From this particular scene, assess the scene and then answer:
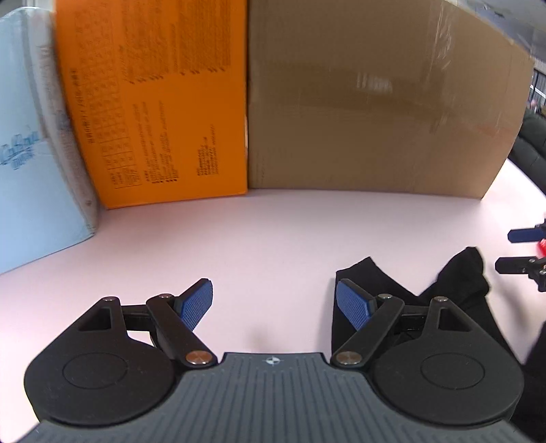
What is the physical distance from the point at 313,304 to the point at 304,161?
0.543ft

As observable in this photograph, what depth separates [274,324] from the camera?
188mm

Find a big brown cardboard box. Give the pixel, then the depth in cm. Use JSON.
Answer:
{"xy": [375, 112], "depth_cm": 24.4}

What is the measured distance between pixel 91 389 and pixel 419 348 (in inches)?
3.51

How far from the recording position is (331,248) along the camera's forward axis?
24.7 centimetres

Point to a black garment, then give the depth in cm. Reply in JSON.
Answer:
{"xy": [454, 282], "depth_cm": 20.7}

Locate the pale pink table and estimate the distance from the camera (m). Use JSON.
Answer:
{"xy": [238, 238], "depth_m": 0.253}

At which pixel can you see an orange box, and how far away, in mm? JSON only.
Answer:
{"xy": [154, 102], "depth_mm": 209}

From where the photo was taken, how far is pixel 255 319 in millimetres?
191

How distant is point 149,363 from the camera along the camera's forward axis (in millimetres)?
55

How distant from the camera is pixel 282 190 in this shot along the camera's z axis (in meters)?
0.313

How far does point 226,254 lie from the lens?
23.8 centimetres

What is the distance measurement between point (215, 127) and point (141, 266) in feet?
0.520

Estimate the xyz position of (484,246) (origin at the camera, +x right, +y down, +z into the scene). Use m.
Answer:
(0.280, 0.027, 0.251)

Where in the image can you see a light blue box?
[30,154]

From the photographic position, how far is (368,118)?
0.249m

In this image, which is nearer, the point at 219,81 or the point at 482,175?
the point at 219,81

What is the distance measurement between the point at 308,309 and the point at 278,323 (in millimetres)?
27

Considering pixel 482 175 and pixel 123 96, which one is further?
pixel 482 175

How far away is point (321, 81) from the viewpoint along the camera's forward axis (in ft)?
0.720

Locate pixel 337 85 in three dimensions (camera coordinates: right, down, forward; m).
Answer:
(0.064, -0.141, 0.222)

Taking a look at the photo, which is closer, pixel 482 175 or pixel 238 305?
pixel 238 305
